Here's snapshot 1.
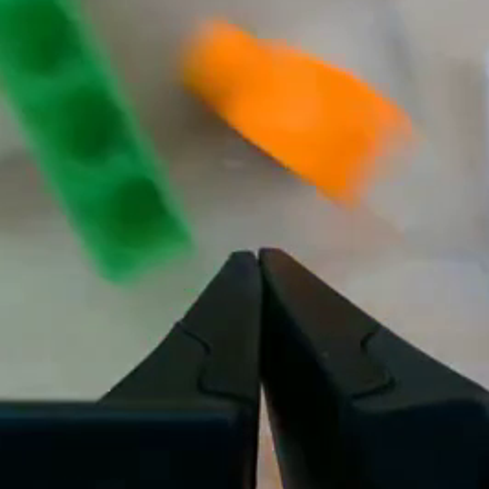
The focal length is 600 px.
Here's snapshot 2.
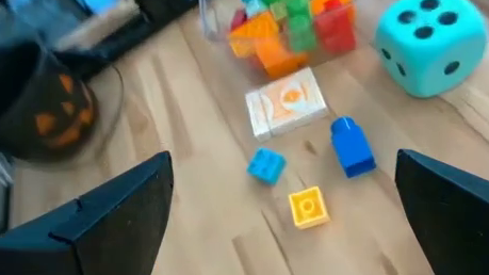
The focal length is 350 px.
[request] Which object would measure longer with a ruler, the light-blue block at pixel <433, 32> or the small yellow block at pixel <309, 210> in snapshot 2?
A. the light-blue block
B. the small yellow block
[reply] A. the light-blue block
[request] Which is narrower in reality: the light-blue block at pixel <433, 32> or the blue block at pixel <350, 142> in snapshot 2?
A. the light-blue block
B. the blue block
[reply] B. the blue block
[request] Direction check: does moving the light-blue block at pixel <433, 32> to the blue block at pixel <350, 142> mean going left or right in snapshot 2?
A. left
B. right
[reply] A. left
